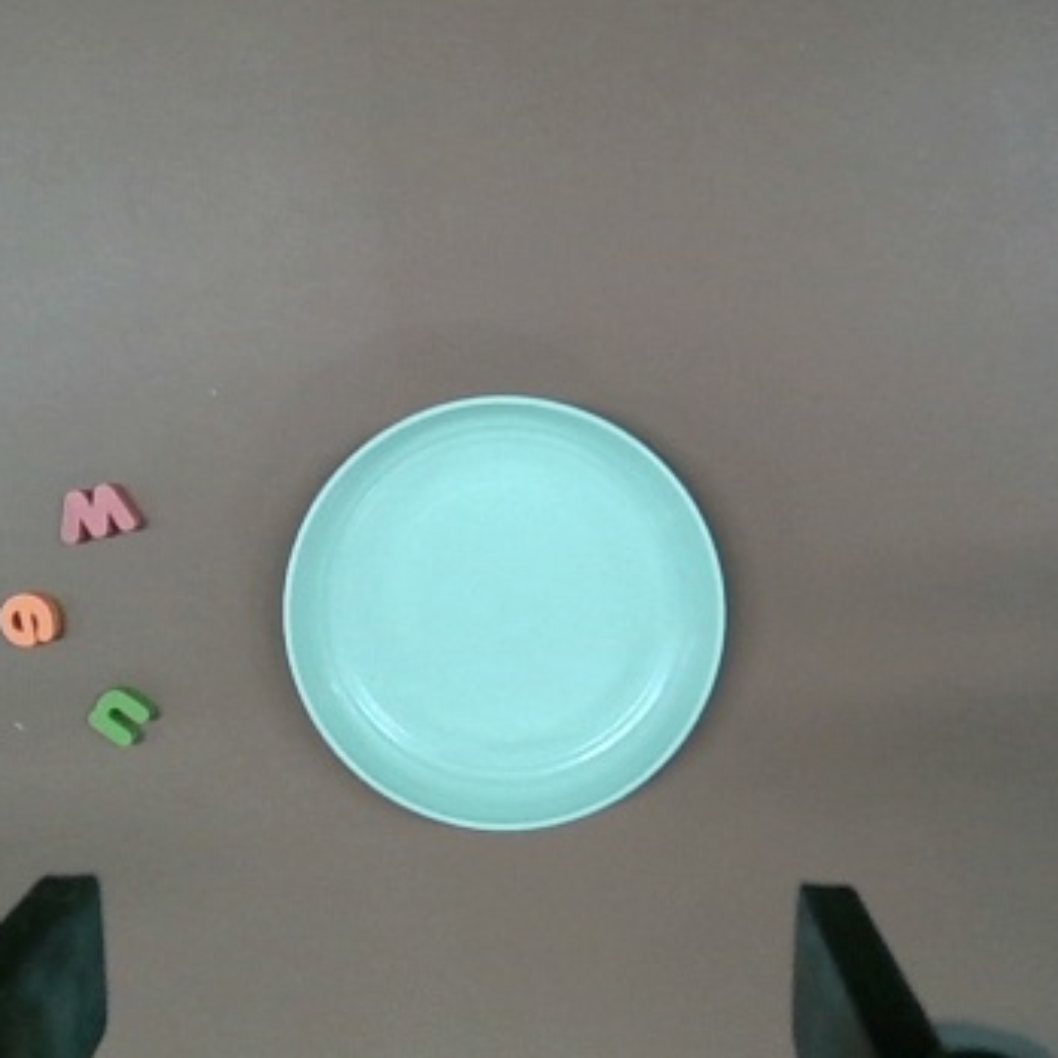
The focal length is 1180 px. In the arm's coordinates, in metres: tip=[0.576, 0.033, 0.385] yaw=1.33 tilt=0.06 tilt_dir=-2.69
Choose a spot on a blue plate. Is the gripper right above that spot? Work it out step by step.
Blue plate: pixel (506, 585)
Spot straight below the gripper: (535, 551)
Offset right in the picture ≈ -0.014 m
Offset up in the picture ≈ -0.016 m
Picture right, in the arm's axes = (cos(yaw), sin(yaw)) = (cos(1.33), sin(1.33)) = (0.238, 0.971)
Picture up, in the arm's axes = (-sin(yaw), cos(yaw)) = (-0.971, 0.238)
Move = offset right × picture right + offset up × picture up = -0.014 × (0.238, 0.971) + (-0.016) × (-0.971, 0.238) = (0.012, -0.017) m
New position = tip + move = (0.576, 0.033) + (0.012, -0.017) = (0.588, 0.016) m
Length of the move = √(0.012² + (-0.017)²) = 0.021 m
Lined up (within 0.02 m)? 0.021 ≥ 0.02, so no
